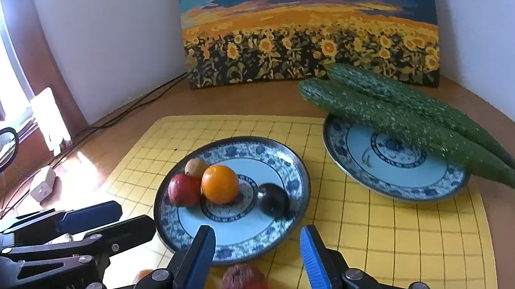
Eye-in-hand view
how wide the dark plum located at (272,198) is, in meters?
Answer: 0.026 m
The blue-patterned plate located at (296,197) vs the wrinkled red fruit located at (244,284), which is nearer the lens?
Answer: The wrinkled red fruit
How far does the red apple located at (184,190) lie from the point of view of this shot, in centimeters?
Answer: 19.3 cm
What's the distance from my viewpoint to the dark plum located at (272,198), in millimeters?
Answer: 175 mm
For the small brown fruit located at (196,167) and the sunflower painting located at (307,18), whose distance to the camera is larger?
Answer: The sunflower painting
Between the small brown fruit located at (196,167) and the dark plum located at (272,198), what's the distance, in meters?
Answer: 0.085 m
